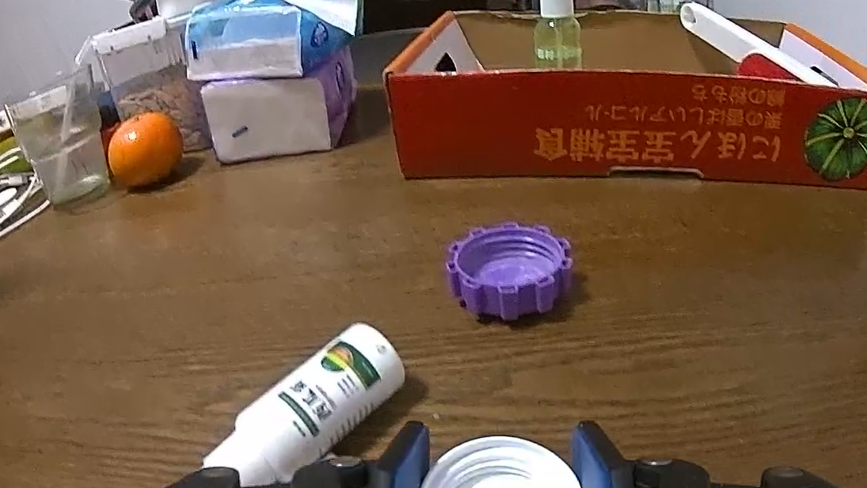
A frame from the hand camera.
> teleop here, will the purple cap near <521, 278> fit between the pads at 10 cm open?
yes
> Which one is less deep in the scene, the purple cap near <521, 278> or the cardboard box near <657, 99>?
the purple cap
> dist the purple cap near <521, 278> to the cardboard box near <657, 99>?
approx. 0.148 m
